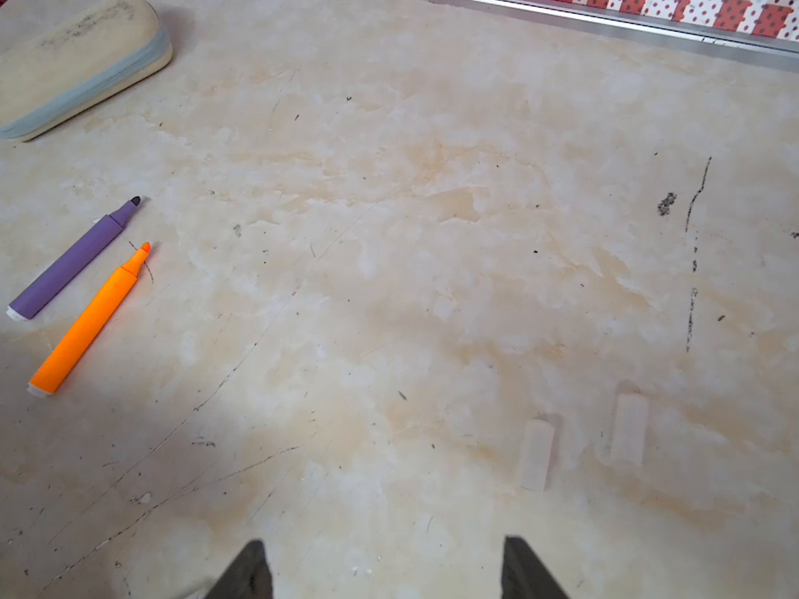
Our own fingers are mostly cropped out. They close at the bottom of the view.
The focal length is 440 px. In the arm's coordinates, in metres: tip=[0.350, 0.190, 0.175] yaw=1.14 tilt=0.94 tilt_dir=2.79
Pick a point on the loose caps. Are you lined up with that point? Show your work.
Loose caps: pixel (535, 456)
Where the gripper would land if it went straight down: (419, 566)
Gap right in the image ~ 0.069 m
Gap up in the image ~ 0.054 m
Image right, in the arm's axes = (cos(yaw), sin(yaw)) = (cos(1.14), sin(1.14)) = (0.418, 0.909)
Image up, in the arm's axes = (-sin(yaw), cos(yaw)) = (-0.909, 0.418)
Move = gap right * image right + gap up * image up = 0.069 * (0.418, 0.909) + 0.054 * (-0.909, 0.418) = (-0.020, 0.085) m
Goal = tip + move = (0.350, 0.190) + (-0.020, 0.085) = (0.330, 0.275) m
Length of the move = sqrt((-0.020)**2 + 0.085**2) = 0.087 m
Lined up (within 0.02 m)? 0.087 >= 0.02, so no
